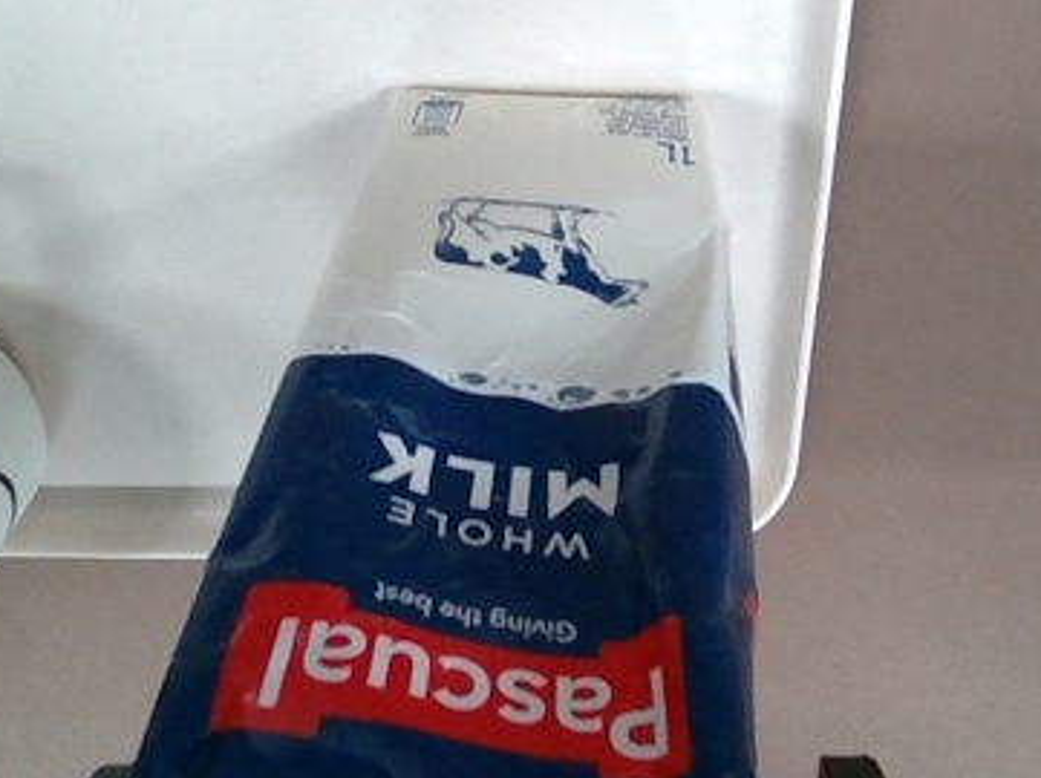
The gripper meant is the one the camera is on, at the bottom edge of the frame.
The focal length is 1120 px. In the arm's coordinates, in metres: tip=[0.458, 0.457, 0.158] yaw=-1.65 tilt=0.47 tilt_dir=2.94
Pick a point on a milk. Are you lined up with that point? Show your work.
Milk: at (497, 537)
Spot straight below the gripper: (550, 267)
Error right in the image: about 0.001 m
Error up in the image: about 0.037 m (as if seen from straight overhead; perspective puts the point's pixel below the landing spot)
Image right, in the arm's axes = (cos(yaw), sin(yaw)) = (cos(-1.65), sin(-1.65)) = (-0.079, -0.997)
Image up, in the arm's axes = (-sin(yaw), cos(yaw)) = (0.997, -0.079)
Move = error right * image right + error up * image up = 0.001 * (-0.079, -0.997) + 0.037 * (0.997, -0.079) = (0.037, -0.004) m
Target = tip + move = (0.458, 0.457) + (0.037, -0.004) = (0.495, 0.453) m
Length of the move = sqrt(0.037^2 + (-0.004)^2) = 0.037 m
Lined up (within 0.02 m)? 0.037 >= 0.02, so no
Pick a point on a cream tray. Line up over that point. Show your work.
Cream tray: at (211, 108)
Spot straight below the gripper: (550, 267)
Error right in the image: about -0.083 m
Error up in the image: about 0.045 m
Image right, in the arm's axes = (cos(yaw), sin(yaw)) = (cos(-1.65), sin(-1.65)) = (-0.079, -0.997)
Image up, in the arm's axes = (-sin(yaw), cos(yaw)) = (0.997, -0.079)
Move = error right * image right + error up * image up = -0.083 * (-0.079, -0.997) + 0.045 * (0.997, -0.079) = (0.051, 0.079) m
Target = tip + move = (0.458, 0.457) + (0.051, 0.079) = (0.509, 0.536) m
Length of the move = sqrt(0.051^2 + 0.079^2) = 0.094 m
Lined up to begin with (within 0.02 m)? 0.094 >= 0.02, so no
